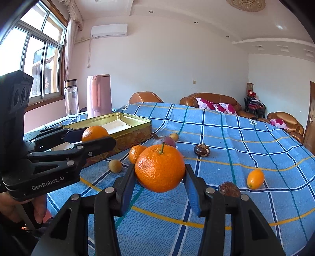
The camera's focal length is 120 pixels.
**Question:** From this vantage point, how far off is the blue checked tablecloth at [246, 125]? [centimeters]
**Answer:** 39.6 cm

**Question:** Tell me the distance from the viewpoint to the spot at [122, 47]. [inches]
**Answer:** 78.7 in

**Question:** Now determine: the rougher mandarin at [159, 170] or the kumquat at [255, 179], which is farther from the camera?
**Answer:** The kumquat

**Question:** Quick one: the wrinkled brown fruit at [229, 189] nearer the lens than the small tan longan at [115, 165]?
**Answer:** Yes

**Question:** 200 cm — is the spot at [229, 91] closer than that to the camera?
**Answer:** No

